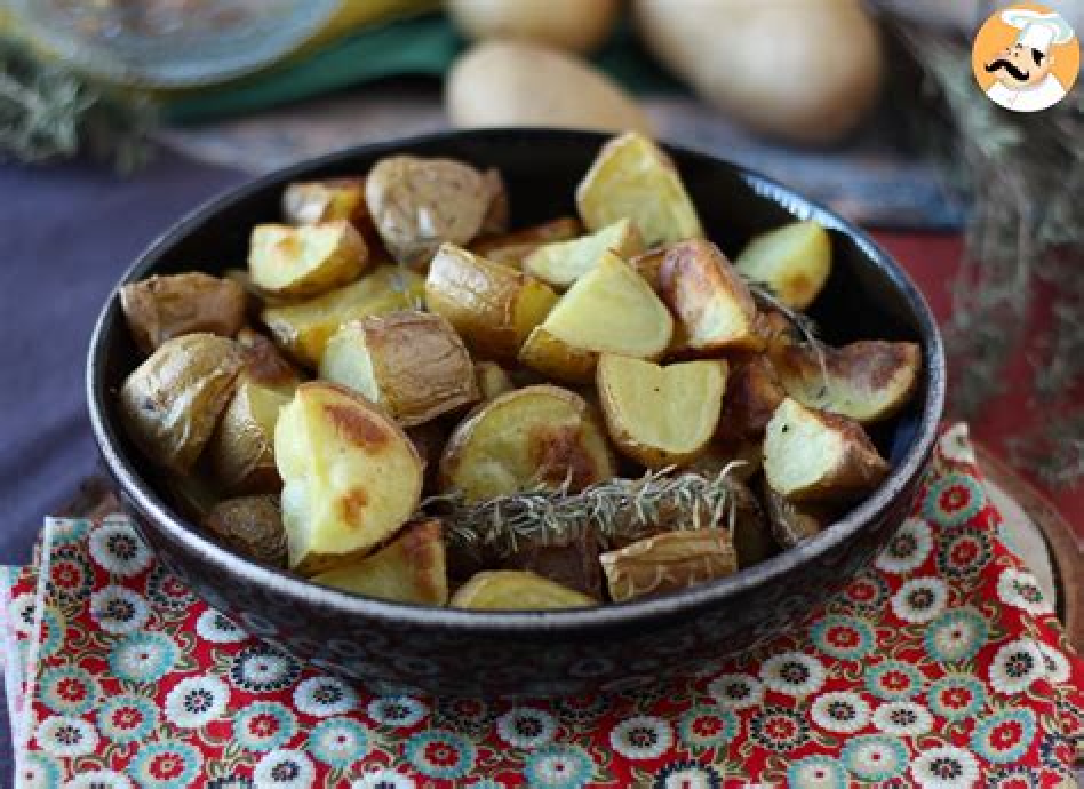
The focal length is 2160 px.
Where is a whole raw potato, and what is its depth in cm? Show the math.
Location: (536, 90)
Opposite edges: (449, 78), (646, 115)
Size in the image = √((646 − 449)² + (115 − 78)²) = 200 px
Physical size ≈ 8.8 cm
Distance = focal length × physical size ÷ size in the image = 2160 × 8.8 ÷ 200 = 95.0 cm
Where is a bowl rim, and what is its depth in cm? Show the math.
Location: (511, 623)
Opposite edges: (92, 424), (936, 424)
Size in the image = 936 − 92 = 844 px
Physical size ≈ 22.5 cm
Distance = focal length × physical size ÷ size in the image = 2160 × 22.5 ÷ 844 = 57.6 cm
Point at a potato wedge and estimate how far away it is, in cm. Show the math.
Location: (341, 476)
Opposite edges: (339, 387), (344, 561)
Size in the image = √((344 − 339)² + (561 − 387)²) = 174 px
Physical size ≈ 4.7 cm
Distance = focal length × physical size ÷ size in the image = 2160 × 4.7 ÷ 174 = 58.3 cm
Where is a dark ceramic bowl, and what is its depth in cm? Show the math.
Location: (540, 632)
Opposite edges: (122, 495), (938, 419)
Size in the image = √((938 − 122)² + (495 − 419)²) = 820 px
Physical size ≈ 22.1 cm
Distance = focal length × physical size ÷ size in the image = 2160 × 22.1 ÷ 820 = 58.2 cm
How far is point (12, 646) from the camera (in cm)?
64.2
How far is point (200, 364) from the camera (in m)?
0.640
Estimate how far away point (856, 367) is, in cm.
66.7
